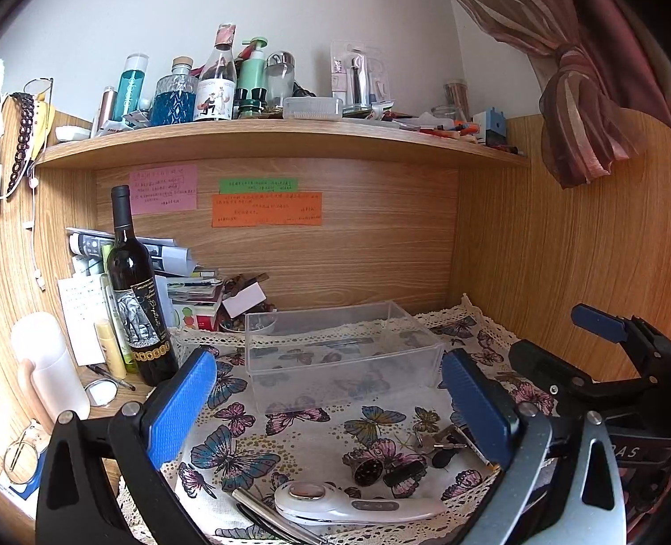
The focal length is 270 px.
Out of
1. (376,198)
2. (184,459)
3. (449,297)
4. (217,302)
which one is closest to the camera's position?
(184,459)

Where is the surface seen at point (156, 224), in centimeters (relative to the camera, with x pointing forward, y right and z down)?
(43.5, -34.1, -9.1)

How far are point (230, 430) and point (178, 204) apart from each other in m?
0.394

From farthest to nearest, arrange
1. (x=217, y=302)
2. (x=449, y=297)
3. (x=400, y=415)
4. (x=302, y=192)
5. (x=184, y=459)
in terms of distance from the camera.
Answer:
(x=449, y=297) > (x=302, y=192) > (x=217, y=302) > (x=400, y=415) > (x=184, y=459)

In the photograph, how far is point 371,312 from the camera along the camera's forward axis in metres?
0.483

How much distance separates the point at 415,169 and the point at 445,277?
26.8cm

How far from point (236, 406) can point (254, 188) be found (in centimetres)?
36.5

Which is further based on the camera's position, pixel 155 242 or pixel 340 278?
pixel 340 278

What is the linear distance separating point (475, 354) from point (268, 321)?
369 millimetres

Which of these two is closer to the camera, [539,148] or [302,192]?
[539,148]

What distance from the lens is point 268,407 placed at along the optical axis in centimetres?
29.7

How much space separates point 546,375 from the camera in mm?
97

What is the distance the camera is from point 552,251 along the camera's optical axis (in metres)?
0.336

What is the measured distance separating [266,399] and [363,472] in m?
0.143

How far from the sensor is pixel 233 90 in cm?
27.0

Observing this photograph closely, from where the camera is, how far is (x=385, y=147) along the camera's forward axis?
35.2 centimetres

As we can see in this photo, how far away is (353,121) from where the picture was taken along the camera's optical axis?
0.278m

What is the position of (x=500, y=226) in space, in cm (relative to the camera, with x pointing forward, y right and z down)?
(45.1, 31.7, -8.8)

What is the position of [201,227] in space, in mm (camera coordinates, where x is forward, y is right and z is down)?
(462, -250, -85)

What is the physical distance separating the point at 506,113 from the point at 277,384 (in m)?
0.639

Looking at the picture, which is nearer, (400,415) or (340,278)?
(400,415)

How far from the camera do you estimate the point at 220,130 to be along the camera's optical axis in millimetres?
242

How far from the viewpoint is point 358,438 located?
27.2 cm
